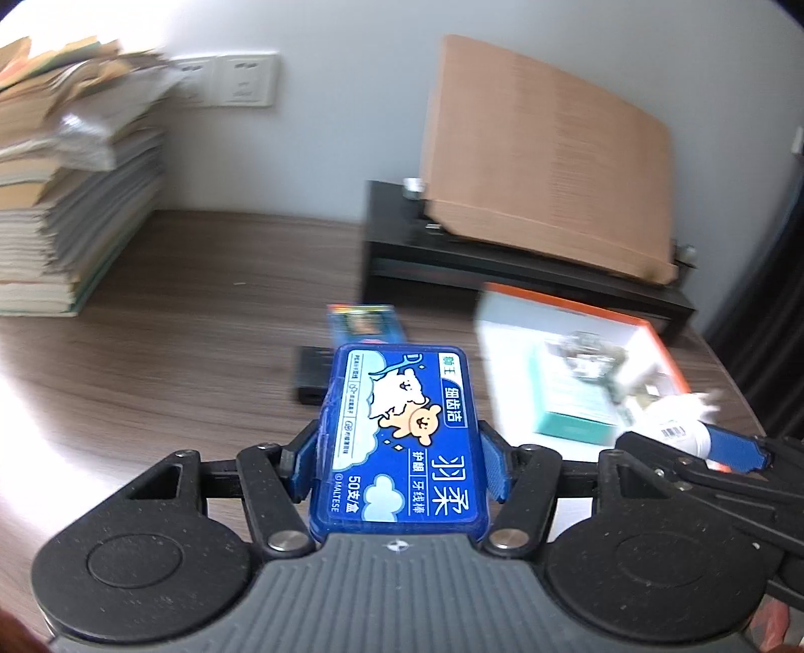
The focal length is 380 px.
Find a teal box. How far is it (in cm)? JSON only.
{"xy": [573, 397], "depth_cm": 30.2}
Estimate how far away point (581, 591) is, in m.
0.04
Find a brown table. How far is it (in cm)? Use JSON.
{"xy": [176, 352], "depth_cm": 29.5}
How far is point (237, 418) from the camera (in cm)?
26.3
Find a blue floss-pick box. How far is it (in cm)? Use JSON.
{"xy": [402, 442], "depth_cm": 12.3}
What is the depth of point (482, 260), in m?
0.37
